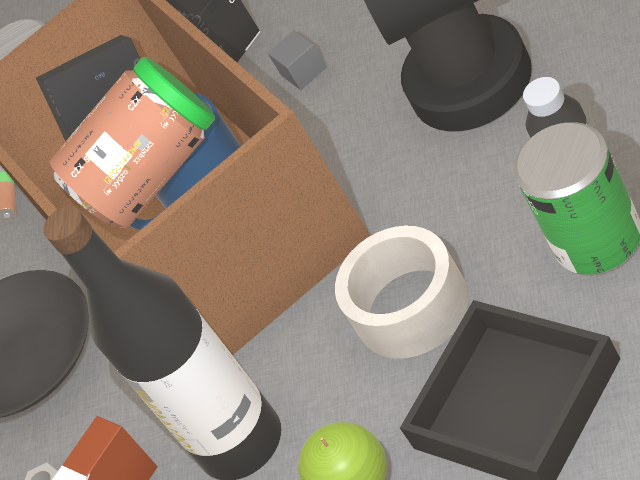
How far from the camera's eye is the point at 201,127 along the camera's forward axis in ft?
5.24

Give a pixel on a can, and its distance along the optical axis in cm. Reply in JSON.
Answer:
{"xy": [578, 198], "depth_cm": 145.0}

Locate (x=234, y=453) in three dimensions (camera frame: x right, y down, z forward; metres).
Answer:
(-0.068, 0.169, 1.519)

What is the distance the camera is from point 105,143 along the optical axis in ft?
5.17

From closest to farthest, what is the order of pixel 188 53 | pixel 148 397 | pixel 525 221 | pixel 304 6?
pixel 148 397 → pixel 525 221 → pixel 188 53 → pixel 304 6

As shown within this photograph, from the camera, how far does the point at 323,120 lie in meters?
1.75

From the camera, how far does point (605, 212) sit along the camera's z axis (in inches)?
57.98

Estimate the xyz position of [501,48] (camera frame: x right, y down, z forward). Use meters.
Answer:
(0.158, -0.167, 1.669)

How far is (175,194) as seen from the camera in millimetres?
1674

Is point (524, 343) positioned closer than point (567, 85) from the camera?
Yes

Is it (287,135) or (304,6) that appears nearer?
(287,135)

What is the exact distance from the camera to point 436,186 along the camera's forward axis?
64.99 inches

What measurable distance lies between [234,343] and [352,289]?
0.400ft

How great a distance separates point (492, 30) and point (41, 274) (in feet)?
1.51

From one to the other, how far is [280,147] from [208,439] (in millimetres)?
239

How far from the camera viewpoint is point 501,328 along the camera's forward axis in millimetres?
1521

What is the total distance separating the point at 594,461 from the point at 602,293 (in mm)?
153

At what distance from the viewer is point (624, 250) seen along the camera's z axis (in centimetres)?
151.0
